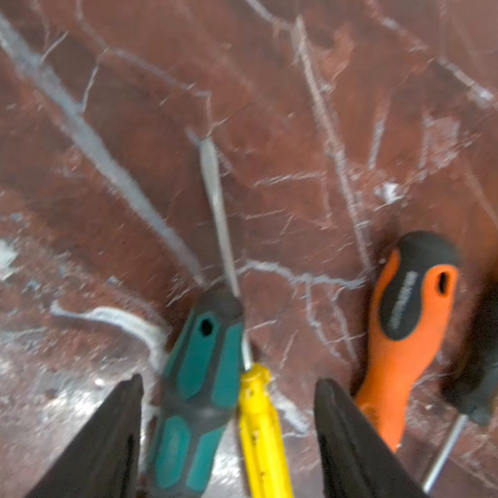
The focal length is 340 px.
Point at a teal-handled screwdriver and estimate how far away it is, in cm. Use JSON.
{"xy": [203, 367], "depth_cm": 11.8}
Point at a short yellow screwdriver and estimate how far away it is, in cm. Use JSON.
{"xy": [266, 465], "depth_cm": 13.6}
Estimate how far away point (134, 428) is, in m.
0.09
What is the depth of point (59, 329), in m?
0.13
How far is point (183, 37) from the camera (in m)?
0.14
